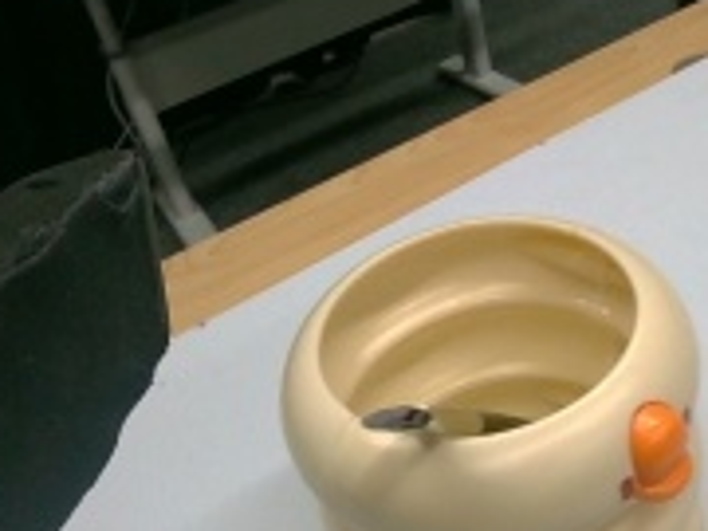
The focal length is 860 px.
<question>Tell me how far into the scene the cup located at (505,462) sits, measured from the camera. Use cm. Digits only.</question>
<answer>17.4</answer>
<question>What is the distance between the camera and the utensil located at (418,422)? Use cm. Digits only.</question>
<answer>16.1</answer>
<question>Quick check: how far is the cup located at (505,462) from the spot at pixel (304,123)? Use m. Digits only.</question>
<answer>2.001</answer>
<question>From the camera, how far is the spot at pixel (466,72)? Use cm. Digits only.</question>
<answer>204.7</answer>
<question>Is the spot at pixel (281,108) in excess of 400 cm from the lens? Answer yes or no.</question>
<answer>No</answer>
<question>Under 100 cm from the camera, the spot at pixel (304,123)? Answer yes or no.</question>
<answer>No</answer>
